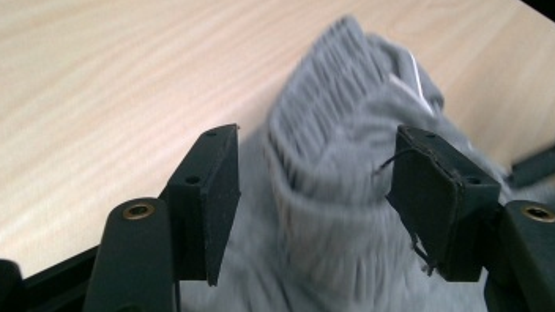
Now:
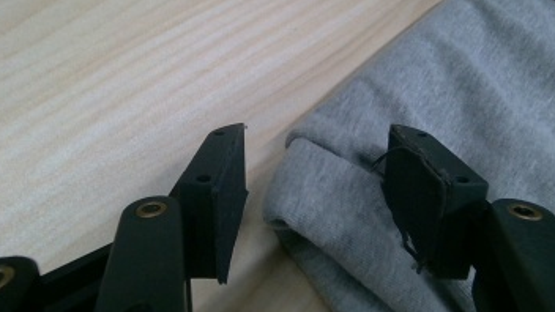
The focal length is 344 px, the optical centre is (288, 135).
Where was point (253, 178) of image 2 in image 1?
hidden
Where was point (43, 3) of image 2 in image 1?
out of view
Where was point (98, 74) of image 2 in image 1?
[28, 175]
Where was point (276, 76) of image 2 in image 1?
[165, 164]
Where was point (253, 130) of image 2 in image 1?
hidden
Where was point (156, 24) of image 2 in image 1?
[76, 132]
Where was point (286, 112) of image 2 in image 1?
hidden
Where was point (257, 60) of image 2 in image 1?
[152, 153]
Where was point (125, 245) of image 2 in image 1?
on the gripper
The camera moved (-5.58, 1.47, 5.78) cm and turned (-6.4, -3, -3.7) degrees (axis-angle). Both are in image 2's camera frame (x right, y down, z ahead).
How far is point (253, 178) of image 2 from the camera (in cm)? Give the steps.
Same point in image 1: hidden, so can't triangulate
Estimated depth ≈ 12.2 cm
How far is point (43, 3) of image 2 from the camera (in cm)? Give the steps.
Same point in image 1: out of view, so can't triangulate
Estimated depth ≈ 13.4 cm
